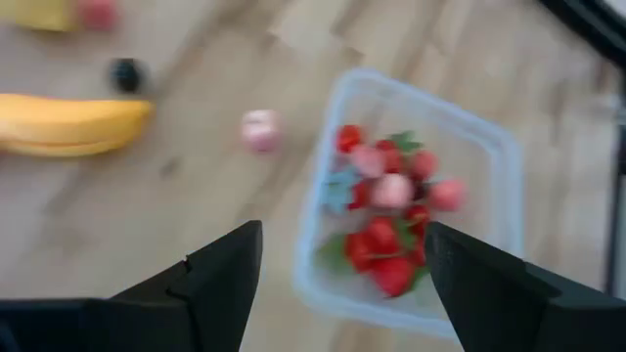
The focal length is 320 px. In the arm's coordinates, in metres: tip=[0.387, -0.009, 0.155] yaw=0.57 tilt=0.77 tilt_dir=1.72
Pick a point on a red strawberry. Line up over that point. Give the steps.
Red strawberry: pixel (392, 269)
Going straight down, the gripper lands at: (259, 266)
Offset right in the image ≈ 0.097 m
Offset up in the image ≈ -0.002 m
Image right, in the arm's axes = (cos(yaw), sin(yaw)) = (cos(0.57), sin(0.57)) = (0.842, 0.540)
Image up, in the arm's axes = (-sin(yaw), cos(yaw)) = (-0.540, 0.842)
Move = offset right × image right + offset up × image up = 0.097 × (0.842, 0.540) + (-0.002) × (-0.540, 0.842) = (0.083, 0.051) m
New position = tip + move = (0.387, -0.009) + (0.083, 0.051) = (0.470, 0.042) m
Distance to move = √(0.083² + 0.051²) = 0.097 m
Lined up before moving (within 0.02 m)? 0.097 ≥ 0.02, so no
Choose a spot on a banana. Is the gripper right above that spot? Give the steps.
Banana: pixel (51, 127)
Going straight down, the gripper lands at: (259, 266)
Offset right in the image ≈ -0.137 m
Offset up in the image ≈ 0.075 m
Image right, in the arm's axes = (cos(yaw), sin(yaw)) = (cos(0.57), sin(0.57)) = (0.842, 0.540)
Image up, in the arm's axes = (-sin(yaw), cos(yaw)) = (-0.540, 0.842)
Move = offset right × image right + offset up × image up = -0.137 × (0.842, 0.540) + 0.075 × (-0.540, 0.842) = (-0.156, -0.011) m
New position = tip + move = (0.387, -0.009) + (-0.156, -0.011) = (0.231, -0.020) m
Distance to move = √((-0.156)² + (-0.011)²) = 0.156 m
Lined up (within 0.02 m)? 0.156 ≥ 0.02, so no
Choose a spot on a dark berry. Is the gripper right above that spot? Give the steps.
Dark berry: pixel (127, 76)
Going straight down, the gripper lands at: (259, 266)
Offset right in the image ≈ -0.107 m
Offset up in the image ≈ 0.127 m
Image right, in the arm's axes = (cos(yaw), sin(yaw)) = (cos(0.57), sin(0.57)) = (0.842, 0.540)
Image up, in the arm's axes = (-sin(yaw), cos(yaw)) = (-0.540, 0.842)
Move = offset right × image right + offset up × image up = -0.107 × (0.842, 0.540) + 0.127 × (-0.540, 0.842) = (-0.159, 0.049) m
New position = tip + move = (0.387, -0.009) + (-0.159, 0.049) = (0.228, 0.040) m
Distance to move = √((-0.159)² + 0.049²) = 0.166 m
Lined up (within 0.02 m)? 0.166 ≥ 0.02, so no
